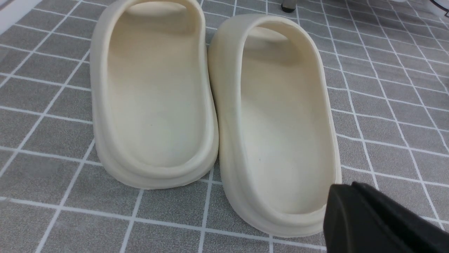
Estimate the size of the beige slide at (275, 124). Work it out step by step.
Physical size ≈ 18.1 cm
Opposite edges: (263, 14), (288, 237)
Apparent size = √((288 − 263)² + (237 − 14)²) = 224 px
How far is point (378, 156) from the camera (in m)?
0.31
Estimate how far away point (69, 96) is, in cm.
28.9
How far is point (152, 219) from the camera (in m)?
0.22
